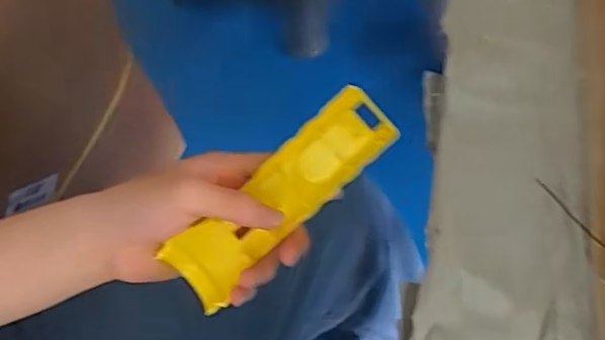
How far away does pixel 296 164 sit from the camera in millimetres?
369

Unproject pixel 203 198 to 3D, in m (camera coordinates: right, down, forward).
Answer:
(-0.057, 0.017, 0.341)

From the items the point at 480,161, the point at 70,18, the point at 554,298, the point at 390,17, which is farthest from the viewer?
the point at 390,17

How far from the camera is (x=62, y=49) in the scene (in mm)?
698

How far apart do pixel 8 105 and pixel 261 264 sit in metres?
0.445

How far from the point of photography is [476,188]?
0.389 m

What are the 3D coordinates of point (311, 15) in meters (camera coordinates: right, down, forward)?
(0.019, -0.333, 1.283)

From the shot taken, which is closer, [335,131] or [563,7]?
[335,131]

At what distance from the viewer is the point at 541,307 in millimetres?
349

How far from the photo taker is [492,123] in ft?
1.322

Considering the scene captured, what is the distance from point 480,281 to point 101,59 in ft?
1.896

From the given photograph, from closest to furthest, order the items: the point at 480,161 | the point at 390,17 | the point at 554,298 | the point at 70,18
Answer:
1. the point at 554,298
2. the point at 480,161
3. the point at 70,18
4. the point at 390,17

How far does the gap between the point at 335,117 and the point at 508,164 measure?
122 millimetres

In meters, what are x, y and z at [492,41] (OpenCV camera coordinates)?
(0.132, -0.089, 0.413)

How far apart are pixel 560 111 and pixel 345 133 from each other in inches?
5.95

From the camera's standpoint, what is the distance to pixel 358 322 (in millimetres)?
738

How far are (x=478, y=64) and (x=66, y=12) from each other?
48.7 cm

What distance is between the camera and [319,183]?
37.2 cm

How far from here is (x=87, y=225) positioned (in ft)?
1.177

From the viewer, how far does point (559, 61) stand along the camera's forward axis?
0.405 metres

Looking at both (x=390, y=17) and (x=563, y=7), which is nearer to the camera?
(x=563, y=7)

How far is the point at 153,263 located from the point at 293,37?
3.325 ft

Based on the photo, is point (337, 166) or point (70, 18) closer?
point (337, 166)
